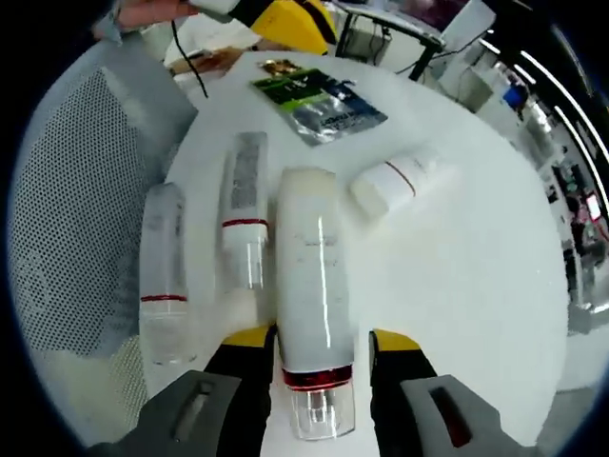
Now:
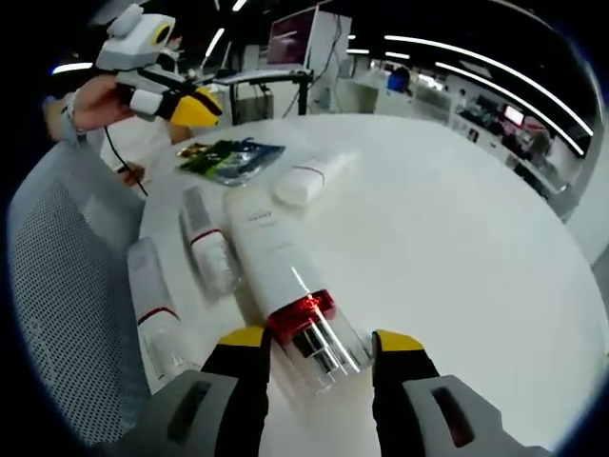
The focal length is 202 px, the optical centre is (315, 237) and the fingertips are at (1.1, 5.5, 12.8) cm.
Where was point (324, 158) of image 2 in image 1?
[424, 164]
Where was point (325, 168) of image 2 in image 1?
[420, 181]
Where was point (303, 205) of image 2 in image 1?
[376, 216]
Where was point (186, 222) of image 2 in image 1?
[229, 179]
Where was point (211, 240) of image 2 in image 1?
[249, 233]
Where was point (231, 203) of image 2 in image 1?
[287, 193]
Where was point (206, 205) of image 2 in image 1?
[261, 170]
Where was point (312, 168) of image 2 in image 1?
[406, 175]
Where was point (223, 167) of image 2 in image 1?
[305, 107]
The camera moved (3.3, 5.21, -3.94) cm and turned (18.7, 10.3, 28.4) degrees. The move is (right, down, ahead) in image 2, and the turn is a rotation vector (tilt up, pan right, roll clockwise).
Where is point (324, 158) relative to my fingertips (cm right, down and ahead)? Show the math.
In image 1: (424, 164)
Lens distortion: too large to triangulate
Estimated depth ≈ 23.4 cm
Right of the camera ≈ 1.1 cm
Down from the camera ≈ -9.6 cm
From the fingertips = (right, down, depth) - fingertips = (1.1, -9.6, 23.4) - (1.1, 5.5, 12.8) = (0.0, -15.1, 10.6) cm
Would closing now pinch that exact spot? no
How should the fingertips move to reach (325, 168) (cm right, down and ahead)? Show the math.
In image 1: (420, 181)
Lens distortion: too large to triangulate
Estimated depth ≈ 21.8 cm
Right of the camera ≈ 1.2 cm
Down from the camera ≈ -7.8 cm
From the fingertips = (right, down, depth) - fingertips = (1.2, -7.8, 21.8) - (1.1, 5.5, 12.8) = (0.1, -13.3, 9.0) cm
Would closing now pinch that exact spot? no
